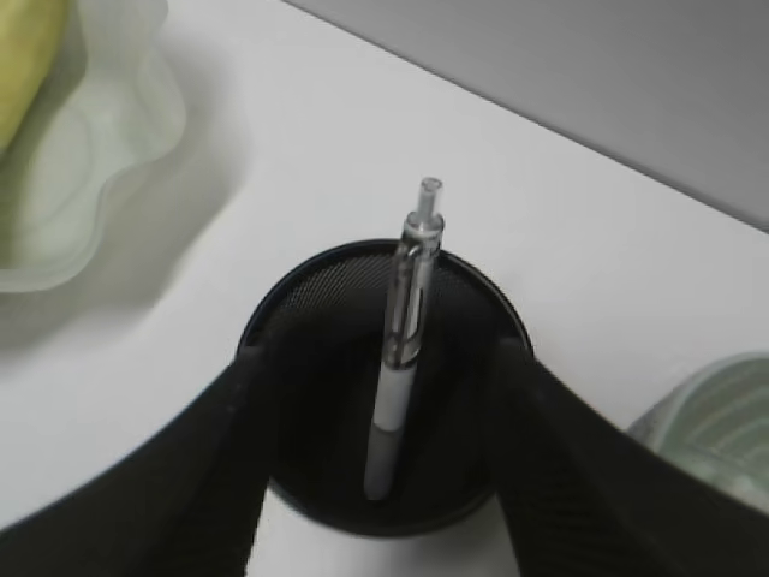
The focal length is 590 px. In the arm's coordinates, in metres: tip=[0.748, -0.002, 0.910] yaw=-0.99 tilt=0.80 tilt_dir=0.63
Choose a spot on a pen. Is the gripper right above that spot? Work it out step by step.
Pen: at (404, 350)
Spot straight below the gripper: (388, 418)
Error right in the image ≈ 0.005 m
Error up in the image ≈ 0.016 m
Image right, in the arm's axes = (cos(yaw), sin(yaw)) = (cos(-0.99), sin(-0.99)) = (0.549, -0.836)
Image up, in the arm's axes = (-sin(yaw), cos(yaw)) = (0.836, 0.549)
Move = error right * image right + error up * image up = 0.005 * (0.549, -0.836) + 0.016 * (0.836, 0.549) = (0.016, 0.005) m
New position = tip + move = (0.748, -0.002) + (0.016, 0.005) = (0.764, 0.003) m
Length of the move = sqrt(0.016^2 + 0.005^2) = 0.017 m
Lined up (within 0.02 m)? 0.017 < 0.02, so yes
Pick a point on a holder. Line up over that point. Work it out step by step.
Holder: at (270, 323)
Spot straight below the gripper: (388, 418)
Error right in the image ≈ -0.034 m
Error up in the image ≈ 0.028 m
Image right, in the arm's axes = (cos(yaw), sin(yaw)) = (cos(-0.99), sin(-0.99)) = (0.549, -0.836)
Image up, in the arm's axes = (-sin(yaw), cos(yaw)) = (0.836, 0.549)
Move = error right * image right + error up * image up = -0.034 * (0.549, -0.836) + 0.028 * (0.836, 0.549) = (0.005, 0.044) m
New position = tip + move = (0.748, -0.002) + (0.005, 0.044) = (0.753, 0.042) m
Length of the move = sqrt(0.005^2 + 0.044^2) = 0.044 m
Lined up already (within 0.02 m)? 0.044 >= 0.02, so no
